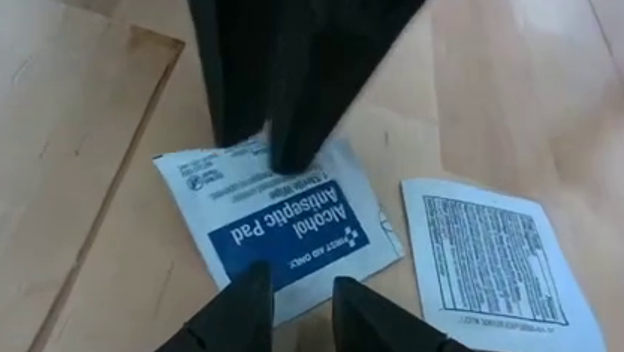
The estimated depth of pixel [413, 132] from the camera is 14 centimeters.
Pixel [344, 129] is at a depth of 14 centimeters.
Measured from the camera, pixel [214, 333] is 7 centimeters away.
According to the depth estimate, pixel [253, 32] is 12 centimeters from the camera.
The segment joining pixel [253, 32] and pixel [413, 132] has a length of 6 centimeters.
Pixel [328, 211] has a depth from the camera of 12 centimeters.
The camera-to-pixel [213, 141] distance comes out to 12 centimeters.
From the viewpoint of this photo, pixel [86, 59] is 12 centimeters away.
